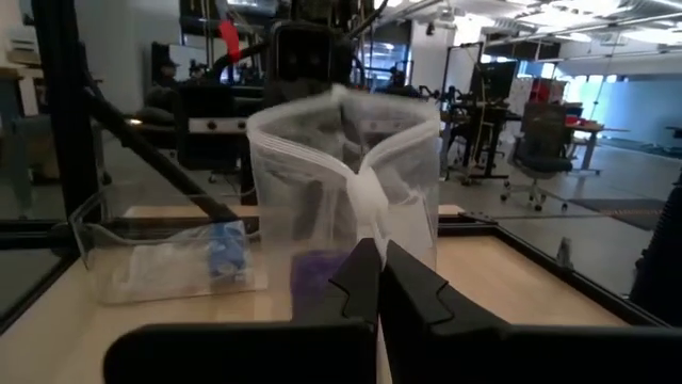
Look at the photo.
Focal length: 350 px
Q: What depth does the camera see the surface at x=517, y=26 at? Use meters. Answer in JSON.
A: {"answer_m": 5.377}
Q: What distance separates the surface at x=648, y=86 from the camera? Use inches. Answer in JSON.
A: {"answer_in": 184.4}
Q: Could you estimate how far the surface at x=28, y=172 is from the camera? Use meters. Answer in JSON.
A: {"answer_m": 2.344}
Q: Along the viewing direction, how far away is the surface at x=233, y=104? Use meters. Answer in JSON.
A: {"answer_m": 0.251}
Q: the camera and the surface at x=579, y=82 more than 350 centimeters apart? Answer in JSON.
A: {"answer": true}
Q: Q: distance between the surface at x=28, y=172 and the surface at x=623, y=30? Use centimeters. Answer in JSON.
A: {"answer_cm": 713.2}
